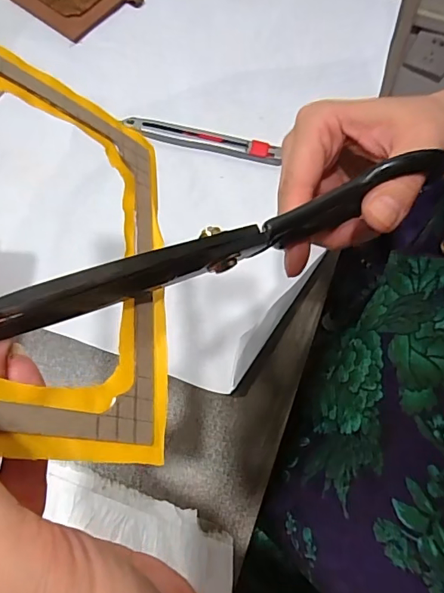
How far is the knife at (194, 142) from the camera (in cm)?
40.8
